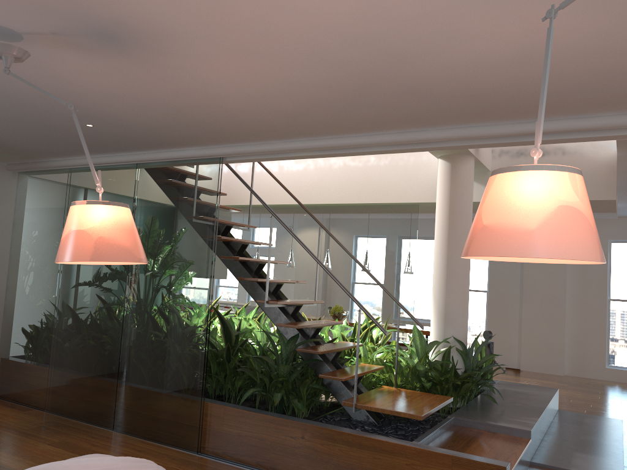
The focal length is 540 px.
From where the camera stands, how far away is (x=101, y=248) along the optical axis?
204 centimetres

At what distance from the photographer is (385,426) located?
3881 millimetres

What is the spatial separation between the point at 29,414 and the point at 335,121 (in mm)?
3876

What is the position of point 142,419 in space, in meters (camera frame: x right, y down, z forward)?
(-1.38, 1.50, 4.40)

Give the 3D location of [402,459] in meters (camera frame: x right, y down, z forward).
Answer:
(0.56, 1.41, 3.40)

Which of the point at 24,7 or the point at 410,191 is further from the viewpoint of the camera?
the point at 410,191

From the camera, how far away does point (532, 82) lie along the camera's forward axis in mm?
2503

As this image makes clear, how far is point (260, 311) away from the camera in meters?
6.82

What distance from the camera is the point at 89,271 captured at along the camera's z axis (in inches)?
192

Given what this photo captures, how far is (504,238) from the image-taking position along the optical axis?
52.0 inches

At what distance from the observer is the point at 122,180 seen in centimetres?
480

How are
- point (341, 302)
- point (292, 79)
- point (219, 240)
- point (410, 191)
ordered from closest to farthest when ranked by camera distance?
point (292, 79) < point (219, 240) < point (410, 191) < point (341, 302)

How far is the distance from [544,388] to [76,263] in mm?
5085

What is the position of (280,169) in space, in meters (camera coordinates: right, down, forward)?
(-0.42, -0.82, 6.80)

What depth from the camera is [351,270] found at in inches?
250

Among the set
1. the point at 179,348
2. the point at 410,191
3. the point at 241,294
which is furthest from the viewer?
the point at 241,294

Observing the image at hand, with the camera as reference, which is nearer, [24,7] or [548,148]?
[24,7]

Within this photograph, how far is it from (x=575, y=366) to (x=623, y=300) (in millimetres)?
1348

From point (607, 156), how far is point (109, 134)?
4.34 m

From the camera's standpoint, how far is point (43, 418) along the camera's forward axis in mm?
4799

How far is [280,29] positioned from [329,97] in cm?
80

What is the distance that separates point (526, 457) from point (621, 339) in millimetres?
6303
